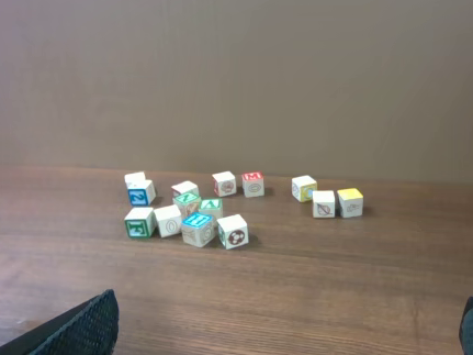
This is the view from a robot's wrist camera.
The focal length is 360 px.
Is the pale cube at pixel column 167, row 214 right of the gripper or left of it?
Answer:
left
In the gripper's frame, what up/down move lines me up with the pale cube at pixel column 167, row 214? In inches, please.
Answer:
6.3 in down
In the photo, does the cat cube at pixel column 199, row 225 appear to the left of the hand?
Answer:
yes
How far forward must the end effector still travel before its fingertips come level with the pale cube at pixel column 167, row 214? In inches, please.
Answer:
around 13.2 in
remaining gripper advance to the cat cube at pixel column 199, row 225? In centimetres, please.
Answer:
around 30.8 cm
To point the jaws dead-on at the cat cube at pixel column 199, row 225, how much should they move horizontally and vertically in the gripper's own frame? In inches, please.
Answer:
4.5 in left, 6.3 in down
